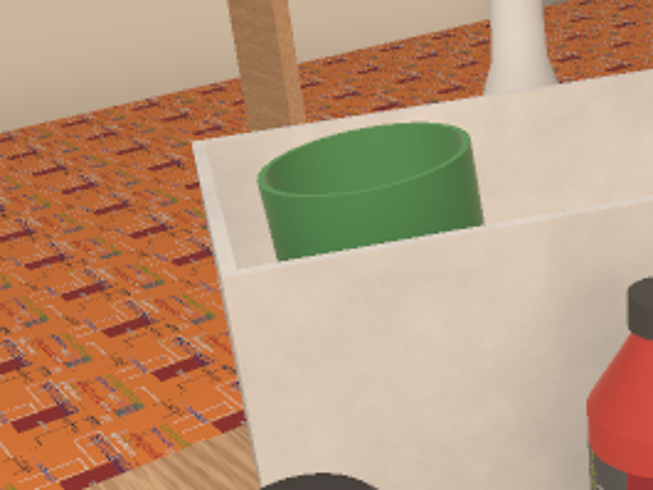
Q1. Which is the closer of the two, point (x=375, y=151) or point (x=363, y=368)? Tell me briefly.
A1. Of point (x=363, y=368) and point (x=375, y=151), the one nearer the lens is point (x=363, y=368).

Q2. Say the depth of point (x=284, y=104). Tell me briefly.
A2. The camera sees point (x=284, y=104) at a depth of 2766 mm.

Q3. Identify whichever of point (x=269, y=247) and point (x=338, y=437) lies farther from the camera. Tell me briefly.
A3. Depth comparison of point (x=269, y=247) and point (x=338, y=437): the farther is point (x=269, y=247).

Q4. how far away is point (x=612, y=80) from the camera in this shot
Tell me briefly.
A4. In camera coordinates, point (x=612, y=80) has a depth of 620 mm.

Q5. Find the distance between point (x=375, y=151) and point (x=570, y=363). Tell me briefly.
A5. Point (x=375, y=151) and point (x=570, y=363) are 140 mm apart.

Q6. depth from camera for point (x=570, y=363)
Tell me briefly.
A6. Along the camera's viewing axis, point (x=570, y=363) is 451 mm out.

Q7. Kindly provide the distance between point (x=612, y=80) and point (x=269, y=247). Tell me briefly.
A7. The segment joining point (x=612, y=80) and point (x=269, y=247) has a length of 208 mm.

